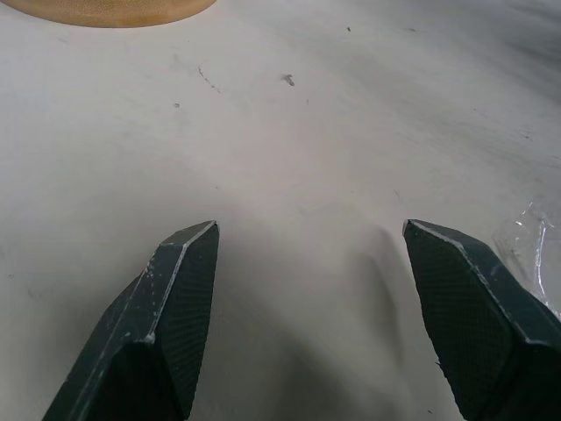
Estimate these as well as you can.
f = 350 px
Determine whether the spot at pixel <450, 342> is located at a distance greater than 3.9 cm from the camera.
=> yes
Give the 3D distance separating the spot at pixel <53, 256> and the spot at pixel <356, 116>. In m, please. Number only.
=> 0.126
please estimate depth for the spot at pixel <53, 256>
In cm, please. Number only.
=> 9.9
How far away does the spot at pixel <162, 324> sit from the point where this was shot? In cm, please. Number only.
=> 6.0
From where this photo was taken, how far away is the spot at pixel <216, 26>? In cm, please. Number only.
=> 17.5
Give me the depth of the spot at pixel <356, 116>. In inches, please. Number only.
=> 6.0
